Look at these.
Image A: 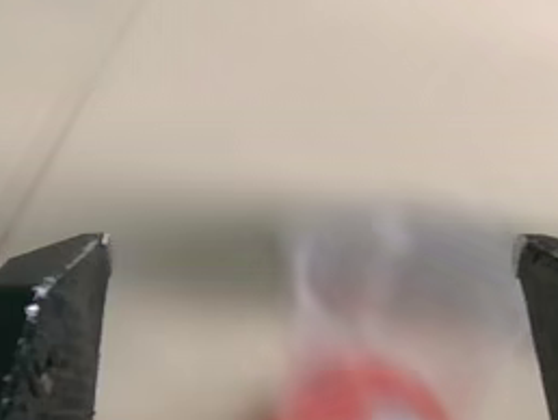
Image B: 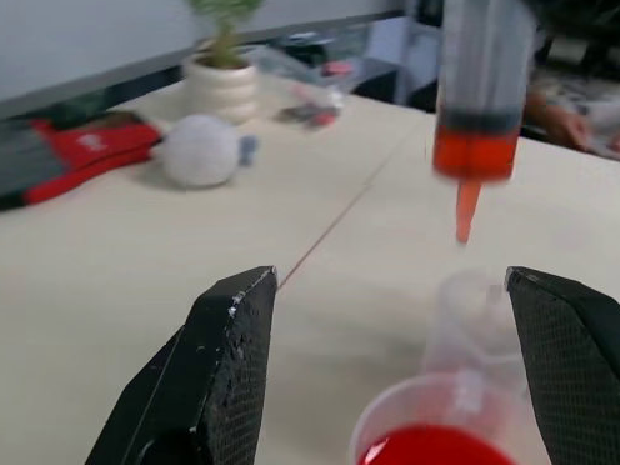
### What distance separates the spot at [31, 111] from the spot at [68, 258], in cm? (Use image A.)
About 39.6 cm

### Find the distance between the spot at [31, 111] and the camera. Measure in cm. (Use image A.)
About 45.9 cm

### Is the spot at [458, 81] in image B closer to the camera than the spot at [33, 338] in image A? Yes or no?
No

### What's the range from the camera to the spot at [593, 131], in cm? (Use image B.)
About 114.7 cm

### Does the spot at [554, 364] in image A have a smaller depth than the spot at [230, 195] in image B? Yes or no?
Yes

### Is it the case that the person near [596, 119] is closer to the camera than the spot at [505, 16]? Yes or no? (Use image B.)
No

